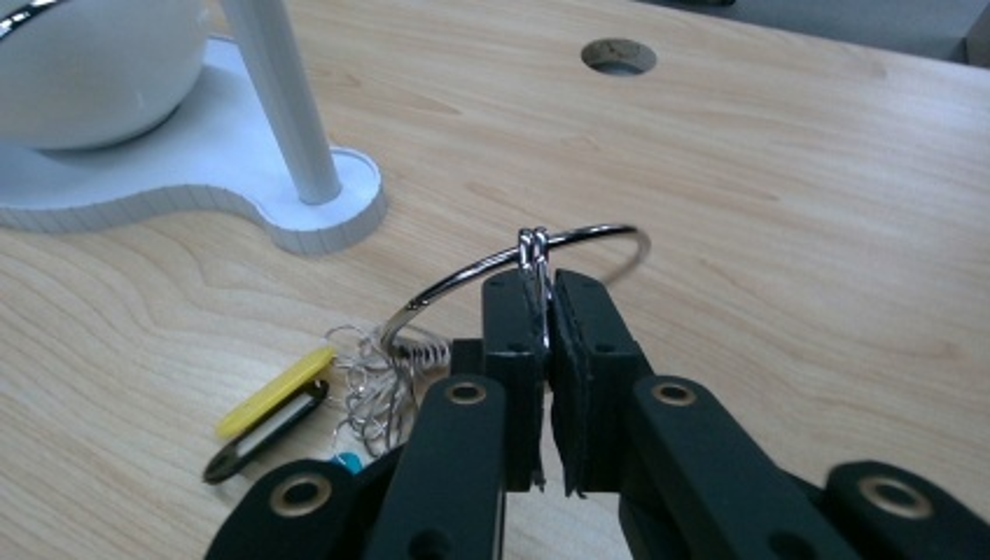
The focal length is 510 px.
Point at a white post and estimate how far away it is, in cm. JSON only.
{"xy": [286, 120], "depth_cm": 19.7}
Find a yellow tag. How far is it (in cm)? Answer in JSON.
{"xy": [262, 402], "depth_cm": 18.0}
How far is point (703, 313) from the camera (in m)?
0.206
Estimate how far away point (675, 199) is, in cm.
24.8
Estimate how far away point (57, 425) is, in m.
0.180
